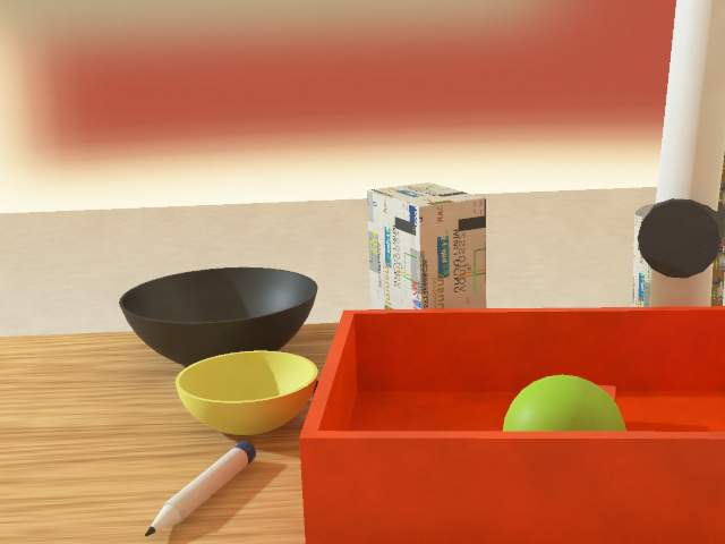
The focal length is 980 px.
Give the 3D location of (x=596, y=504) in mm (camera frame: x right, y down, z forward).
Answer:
(142, 141, 594)

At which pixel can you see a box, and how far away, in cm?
[426, 247], 84.8 cm

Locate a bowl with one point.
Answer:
(216, 305)

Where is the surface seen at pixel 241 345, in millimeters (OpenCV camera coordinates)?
(-109, 66, 885)

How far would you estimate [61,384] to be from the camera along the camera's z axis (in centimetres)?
90.8

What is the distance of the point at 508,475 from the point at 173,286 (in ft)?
1.73

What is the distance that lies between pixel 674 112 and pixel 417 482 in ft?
1.41

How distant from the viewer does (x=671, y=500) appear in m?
0.59

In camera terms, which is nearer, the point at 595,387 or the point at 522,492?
the point at 522,492

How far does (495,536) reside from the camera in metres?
0.60

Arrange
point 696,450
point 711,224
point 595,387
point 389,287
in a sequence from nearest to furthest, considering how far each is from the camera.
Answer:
point 696,450
point 595,387
point 711,224
point 389,287

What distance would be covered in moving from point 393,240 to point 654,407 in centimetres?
26.7

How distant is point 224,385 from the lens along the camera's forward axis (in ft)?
2.76

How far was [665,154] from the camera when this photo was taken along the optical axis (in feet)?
2.82

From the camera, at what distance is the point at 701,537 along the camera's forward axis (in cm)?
59.3

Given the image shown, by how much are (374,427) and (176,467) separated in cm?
15.8

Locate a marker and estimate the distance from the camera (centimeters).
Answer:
(203,487), 67.2 centimeters

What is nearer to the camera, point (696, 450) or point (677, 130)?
point (696, 450)

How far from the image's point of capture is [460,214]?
85.7 centimetres

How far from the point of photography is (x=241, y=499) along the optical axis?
682 millimetres
